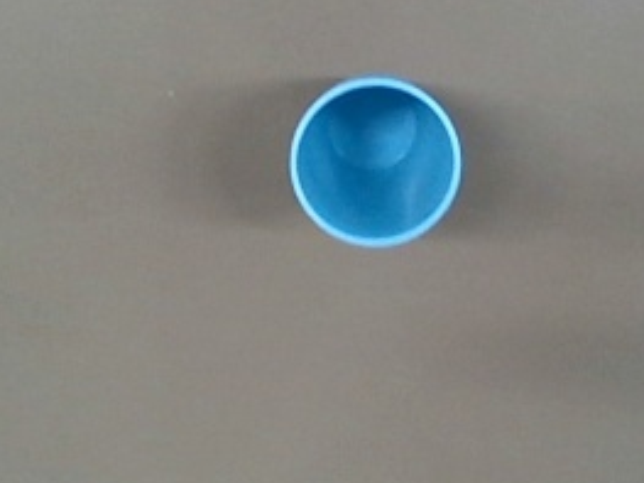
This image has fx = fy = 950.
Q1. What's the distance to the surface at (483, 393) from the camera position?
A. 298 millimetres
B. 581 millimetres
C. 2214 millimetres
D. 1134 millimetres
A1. B.

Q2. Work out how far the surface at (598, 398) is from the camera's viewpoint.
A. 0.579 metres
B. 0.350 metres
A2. A.

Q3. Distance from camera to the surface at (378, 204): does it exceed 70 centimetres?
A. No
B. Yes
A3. A.

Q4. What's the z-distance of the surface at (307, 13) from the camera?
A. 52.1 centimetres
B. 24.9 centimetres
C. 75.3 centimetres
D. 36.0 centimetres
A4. A.

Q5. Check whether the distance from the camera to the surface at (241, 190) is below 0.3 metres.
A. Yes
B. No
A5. B.

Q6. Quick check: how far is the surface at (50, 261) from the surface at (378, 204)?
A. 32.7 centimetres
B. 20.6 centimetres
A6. B.

